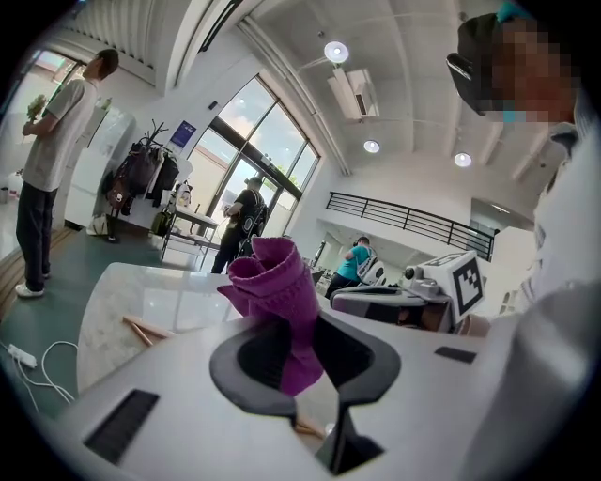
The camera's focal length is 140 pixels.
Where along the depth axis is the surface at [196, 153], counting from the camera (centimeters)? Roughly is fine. 230 centimeters.
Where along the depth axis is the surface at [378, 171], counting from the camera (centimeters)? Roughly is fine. 491 centimeters.
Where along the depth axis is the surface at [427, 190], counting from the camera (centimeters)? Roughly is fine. 381 centimeters.
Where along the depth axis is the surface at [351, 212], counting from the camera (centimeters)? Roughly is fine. 514 centimeters.
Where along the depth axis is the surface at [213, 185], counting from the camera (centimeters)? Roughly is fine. 283 centimeters.
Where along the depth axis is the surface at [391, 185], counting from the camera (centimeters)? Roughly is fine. 456 centimeters.
